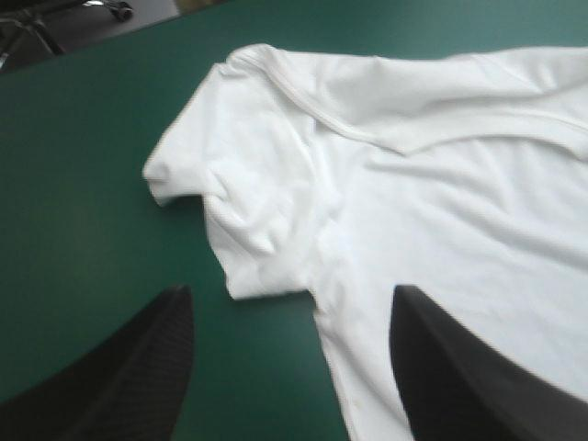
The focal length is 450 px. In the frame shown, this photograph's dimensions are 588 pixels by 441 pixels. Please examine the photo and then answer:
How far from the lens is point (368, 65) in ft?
1.318

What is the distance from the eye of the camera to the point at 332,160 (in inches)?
14.57

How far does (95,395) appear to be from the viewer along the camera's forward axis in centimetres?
7.0

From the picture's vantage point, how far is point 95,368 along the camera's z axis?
7.8 cm

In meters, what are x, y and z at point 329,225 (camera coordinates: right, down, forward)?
(0.030, 0.021, 0.349)

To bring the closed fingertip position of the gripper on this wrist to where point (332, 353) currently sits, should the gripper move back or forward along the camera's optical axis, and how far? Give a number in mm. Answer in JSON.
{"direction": "forward", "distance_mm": 193}

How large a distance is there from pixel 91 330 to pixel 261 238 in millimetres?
141

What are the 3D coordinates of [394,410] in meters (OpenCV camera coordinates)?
(0.067, 0.137, 0.295)

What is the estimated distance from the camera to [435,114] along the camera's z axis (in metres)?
0.378

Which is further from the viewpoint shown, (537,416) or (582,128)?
(582,128)

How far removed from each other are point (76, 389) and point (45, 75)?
1.485ft

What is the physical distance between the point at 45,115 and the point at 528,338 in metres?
0.439

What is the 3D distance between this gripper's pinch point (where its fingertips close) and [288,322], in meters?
0.212

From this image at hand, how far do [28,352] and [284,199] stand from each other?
21.8 cm

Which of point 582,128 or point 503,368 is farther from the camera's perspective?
point 582,128

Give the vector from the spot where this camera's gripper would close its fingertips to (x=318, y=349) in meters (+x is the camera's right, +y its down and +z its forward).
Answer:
(0.018, 0.074, 0.195)

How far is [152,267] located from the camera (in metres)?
0.352

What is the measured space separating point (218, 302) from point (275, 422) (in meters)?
0.089

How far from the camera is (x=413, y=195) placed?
352mm

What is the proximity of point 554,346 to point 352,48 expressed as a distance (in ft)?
0.940

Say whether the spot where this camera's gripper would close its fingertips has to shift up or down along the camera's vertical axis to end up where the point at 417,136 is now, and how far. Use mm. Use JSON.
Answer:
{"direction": "up", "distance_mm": 82}

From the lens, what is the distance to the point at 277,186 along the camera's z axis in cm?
36.0

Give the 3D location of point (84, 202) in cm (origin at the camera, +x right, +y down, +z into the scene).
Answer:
(-17.2, 0.4, 38.3)

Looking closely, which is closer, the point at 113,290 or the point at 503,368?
the point at 503,368

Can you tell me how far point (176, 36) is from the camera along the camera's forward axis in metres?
0.449
